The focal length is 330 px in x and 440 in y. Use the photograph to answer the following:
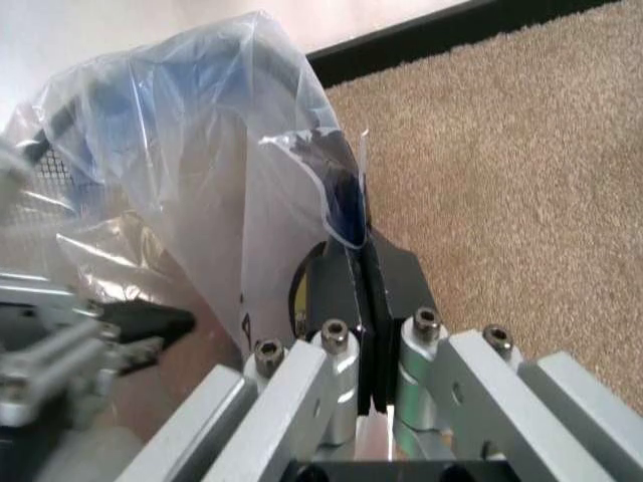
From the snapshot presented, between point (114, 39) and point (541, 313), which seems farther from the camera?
point (114, 39)

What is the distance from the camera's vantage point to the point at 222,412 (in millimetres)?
71

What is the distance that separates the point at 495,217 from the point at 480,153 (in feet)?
0.226

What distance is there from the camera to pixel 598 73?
1.258ft

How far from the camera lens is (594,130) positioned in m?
0.365

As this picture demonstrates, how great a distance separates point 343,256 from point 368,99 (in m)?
0.407

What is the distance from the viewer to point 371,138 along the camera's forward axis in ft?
1.509

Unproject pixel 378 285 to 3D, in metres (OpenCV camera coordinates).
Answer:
(0.019, 0.010, 0.104)

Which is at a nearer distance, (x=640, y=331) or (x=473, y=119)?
(x=640, y=331)

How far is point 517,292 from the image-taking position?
1.105ft

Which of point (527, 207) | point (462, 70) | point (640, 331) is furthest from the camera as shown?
point (462, 70)

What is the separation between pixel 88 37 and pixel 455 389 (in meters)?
0.586

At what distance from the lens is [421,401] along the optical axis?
9.1cm

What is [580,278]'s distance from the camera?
323 mm

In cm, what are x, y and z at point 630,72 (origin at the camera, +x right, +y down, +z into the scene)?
(35.9, -14.8, 37.1)

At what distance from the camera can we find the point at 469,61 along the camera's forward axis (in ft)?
1.467

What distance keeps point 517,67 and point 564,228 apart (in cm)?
17.8

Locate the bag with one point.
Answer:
[201, 150]
